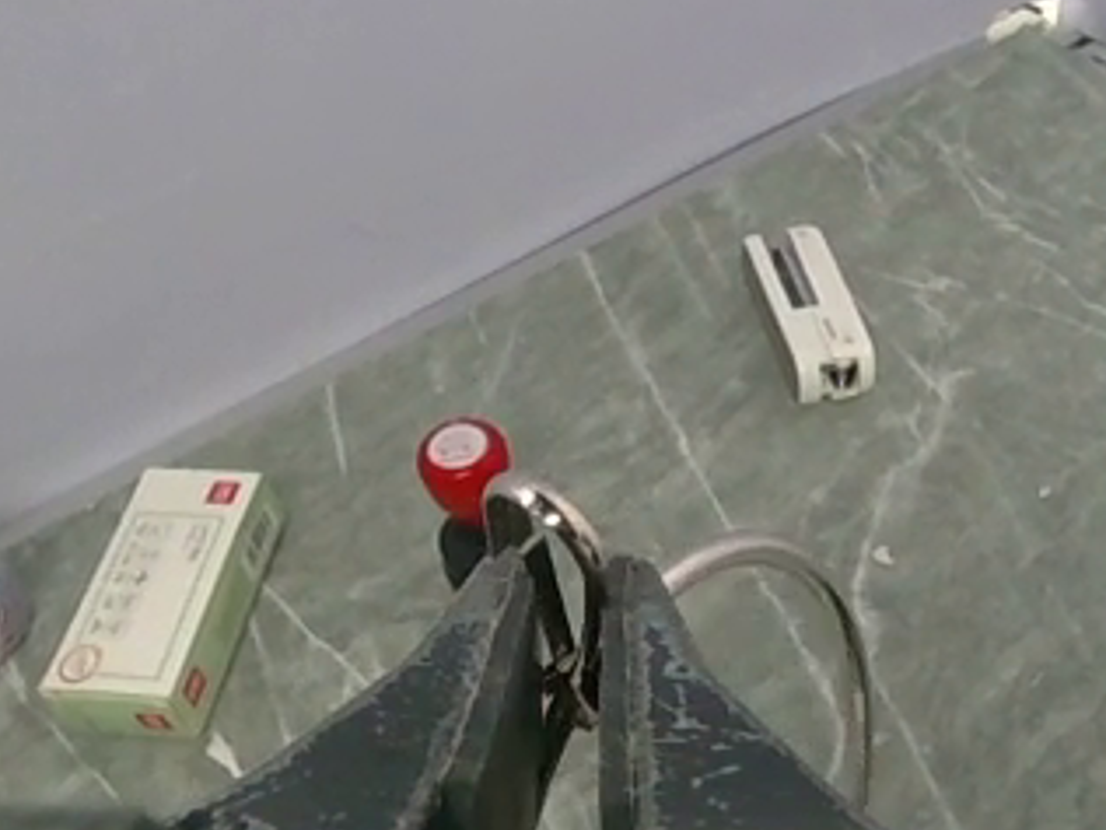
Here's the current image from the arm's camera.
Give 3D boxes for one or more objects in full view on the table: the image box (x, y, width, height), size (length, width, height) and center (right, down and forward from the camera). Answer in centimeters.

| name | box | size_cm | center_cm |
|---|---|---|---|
| white green box | [38, 469, 246, 270] | [11.2, 6.1, 3.9] | [-15.3, 8.1, 56.9] |
| white plastic device | [742, 224, 133, 179] | [9.2, 4.1, 2.8] | [11.9, -4.4, 64.3] |

